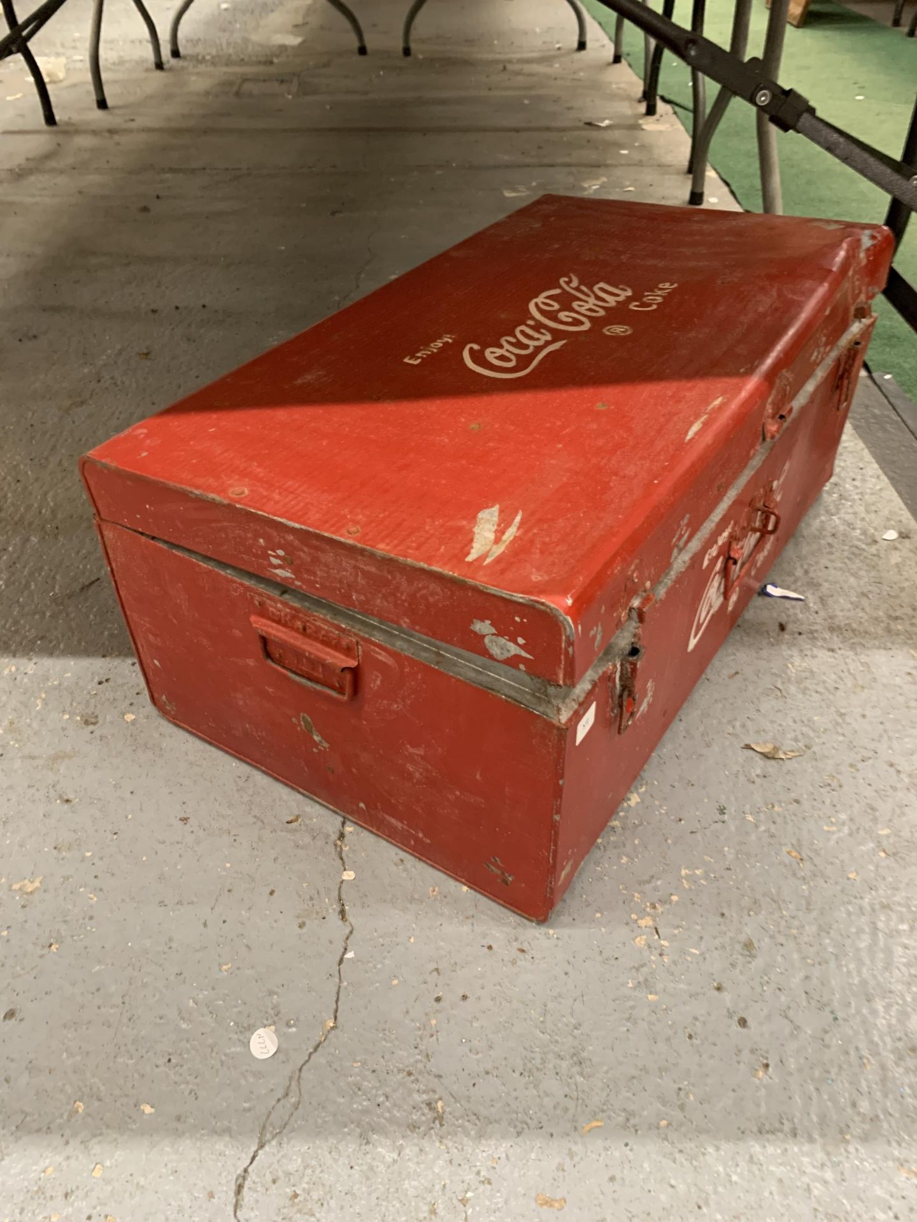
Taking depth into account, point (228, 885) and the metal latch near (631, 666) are 39.6 cm apart.
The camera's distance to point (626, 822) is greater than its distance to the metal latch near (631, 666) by 16.0 cm.
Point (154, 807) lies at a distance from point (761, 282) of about 73.6 cm.
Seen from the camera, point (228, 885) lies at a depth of 106.6 cm.
